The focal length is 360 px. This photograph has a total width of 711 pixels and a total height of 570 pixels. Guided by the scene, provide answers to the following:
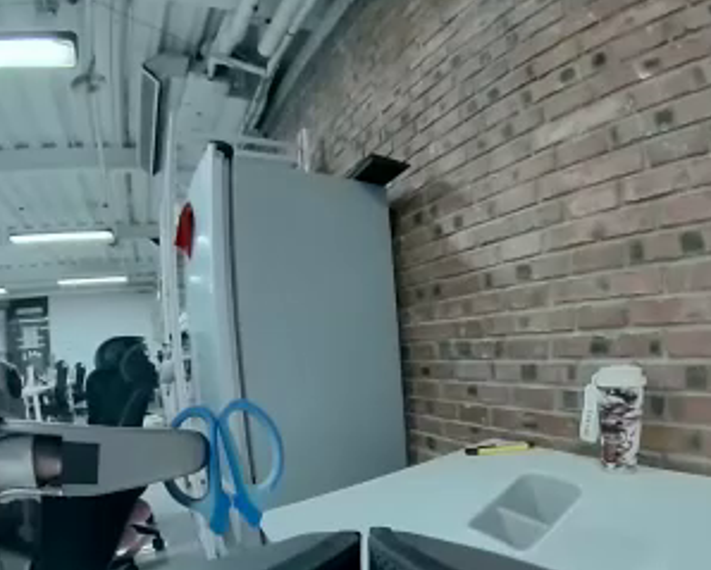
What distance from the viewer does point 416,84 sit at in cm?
110.9

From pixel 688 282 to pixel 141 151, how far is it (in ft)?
10.506

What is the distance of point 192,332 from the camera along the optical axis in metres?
1.062

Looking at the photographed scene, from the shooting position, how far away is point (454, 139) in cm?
97.3

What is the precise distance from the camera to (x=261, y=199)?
35.30 inches

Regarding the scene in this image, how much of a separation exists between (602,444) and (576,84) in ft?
2.379

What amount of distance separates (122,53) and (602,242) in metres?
2.648

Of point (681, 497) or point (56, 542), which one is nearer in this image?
point (56, 542)

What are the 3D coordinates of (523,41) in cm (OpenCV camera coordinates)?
(39.6, -60.6, 77.4)

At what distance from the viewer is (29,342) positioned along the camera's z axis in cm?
339.7

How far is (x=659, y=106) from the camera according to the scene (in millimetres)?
527

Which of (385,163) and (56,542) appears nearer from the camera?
(56,542)

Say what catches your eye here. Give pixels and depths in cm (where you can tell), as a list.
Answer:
- container (526, 509): 34.8 cm
- scissors (225, 466)

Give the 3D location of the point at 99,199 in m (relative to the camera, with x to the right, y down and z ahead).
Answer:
(-2.795, -1.032, 3.550)

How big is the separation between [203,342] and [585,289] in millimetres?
919

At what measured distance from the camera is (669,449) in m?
0.473

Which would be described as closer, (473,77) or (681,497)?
(681,497)

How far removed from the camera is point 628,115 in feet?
1.901
